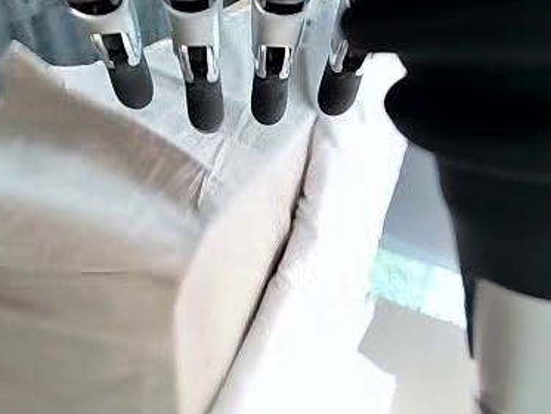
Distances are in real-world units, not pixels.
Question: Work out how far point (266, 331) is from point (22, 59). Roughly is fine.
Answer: 39 cm

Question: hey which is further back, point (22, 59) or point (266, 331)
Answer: Point (266, 331)

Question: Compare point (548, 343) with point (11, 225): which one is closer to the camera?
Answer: Point (548, 343)

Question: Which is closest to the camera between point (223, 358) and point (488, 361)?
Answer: Point (488, 361)

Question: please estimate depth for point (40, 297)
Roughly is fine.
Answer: 38 cm

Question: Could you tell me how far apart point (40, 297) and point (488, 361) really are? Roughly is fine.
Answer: 39 cm

